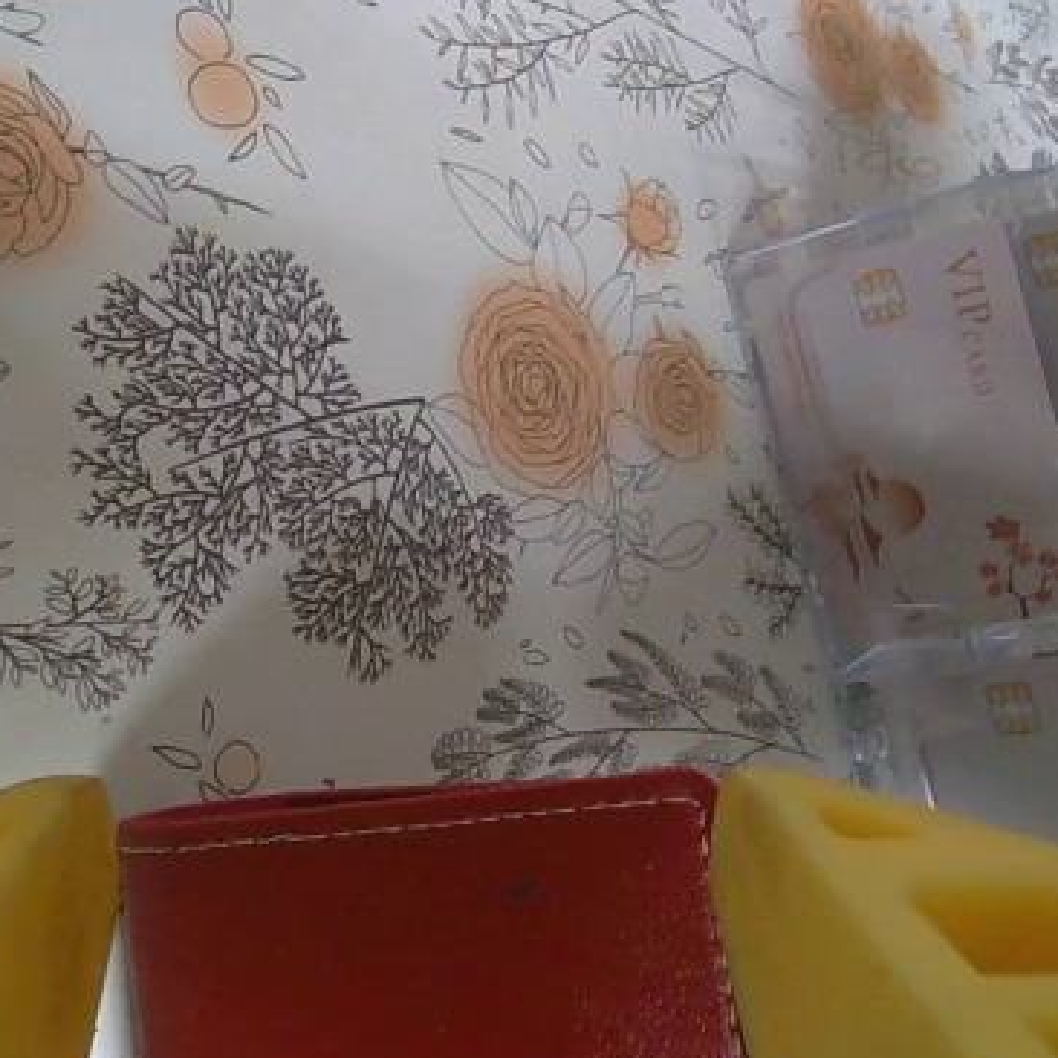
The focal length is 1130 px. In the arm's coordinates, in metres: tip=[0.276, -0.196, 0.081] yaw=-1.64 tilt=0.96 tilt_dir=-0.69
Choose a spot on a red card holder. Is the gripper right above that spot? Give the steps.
Red card holder: at (484, 940)
Spot straight below the gripper: (78, 790)
Offset right in the image ≈ 0.026 m
Offset up in the image ≈ -0.015 m
Image right, in the arm's axes = (cos(yaw), sin(yaw)) = (cos(-1.64), sin(-1.64)) = (-0.069, -0.998)
Image up, in the arm's axes = (-sin(yaw), cos(yaw)) = (0.998, -0.069)
Move = offset right × image right + offset up × image up = 0.026 × (-0.069, -0.998) + (-0.015) × (0.998, -0.069) = (-0.017, -0.025) m
Goal = tip + move = (0.276, -0.196) + (-0.017, -0.025) = (0.259, -0.221) m
Length of the move = √((-0.017)² + (-0.025)²) = 0.030 m
Lined up (within 0.02 m)? 0.030 ≥ 0.02, so no
